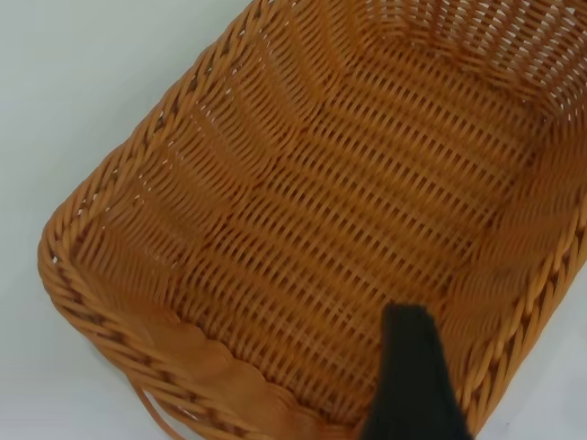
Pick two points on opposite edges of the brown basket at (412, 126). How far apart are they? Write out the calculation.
True size: about 24.3 cm
Opposite edges: (187, 73), (558, 302)
Size in pixels = sqrt((558 - 187)^2 + (302 - 73)^2) = 436 px
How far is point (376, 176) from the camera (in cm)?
45.6
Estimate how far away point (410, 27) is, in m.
0.484
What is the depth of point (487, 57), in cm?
46.7
